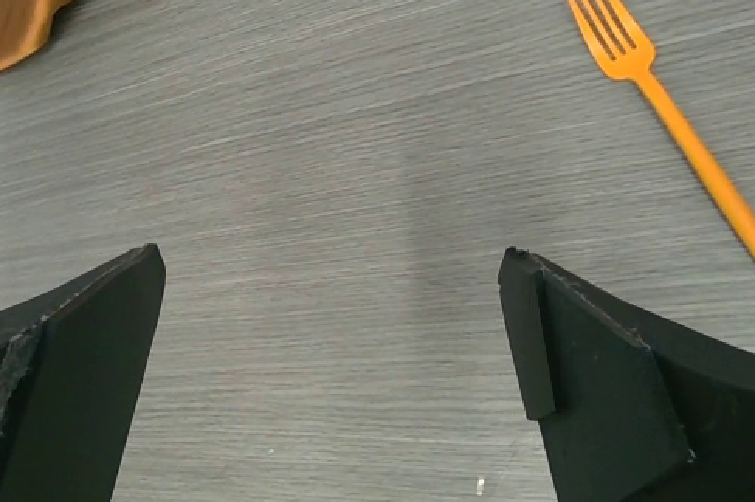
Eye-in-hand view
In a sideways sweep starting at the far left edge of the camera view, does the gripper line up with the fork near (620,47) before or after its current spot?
after
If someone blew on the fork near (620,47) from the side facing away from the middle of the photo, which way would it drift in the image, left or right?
left
